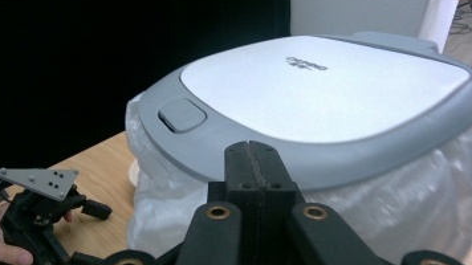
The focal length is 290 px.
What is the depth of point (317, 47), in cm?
23.3
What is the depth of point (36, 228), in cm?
34.7
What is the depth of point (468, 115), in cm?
14.3
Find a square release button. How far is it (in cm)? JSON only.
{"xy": [182, 114], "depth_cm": 16.7}
